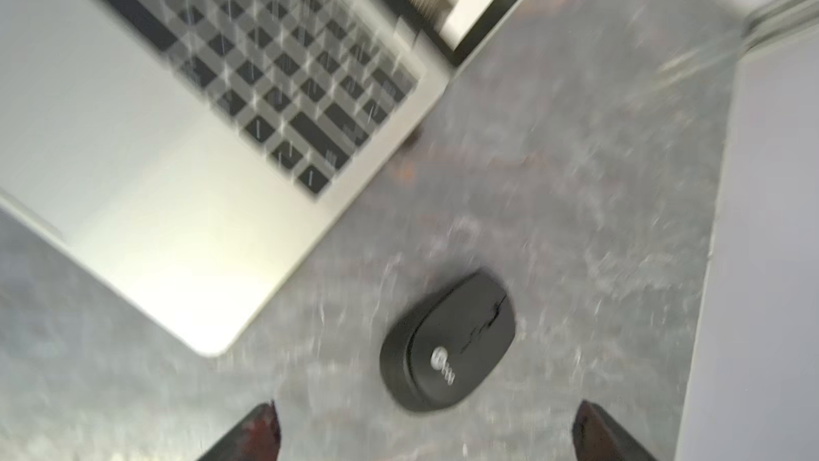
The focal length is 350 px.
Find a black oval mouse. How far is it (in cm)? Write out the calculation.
Pixel: (448, 341)
Opposite edges: (389, 393), (508, 294)
Apparent size = √((508 - 389)² + (393 - 294)²) = 155 px
Physical size ≈ 9.9 cm
Depth = focal length × physical size / apparent size = 350 × 9.9 / 155 = 22.4 cm
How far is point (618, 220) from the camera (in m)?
0.30
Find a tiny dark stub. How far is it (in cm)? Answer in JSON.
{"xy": [411, 138], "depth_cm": 23.3}
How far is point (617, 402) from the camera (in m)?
0.29
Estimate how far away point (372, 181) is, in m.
0.22
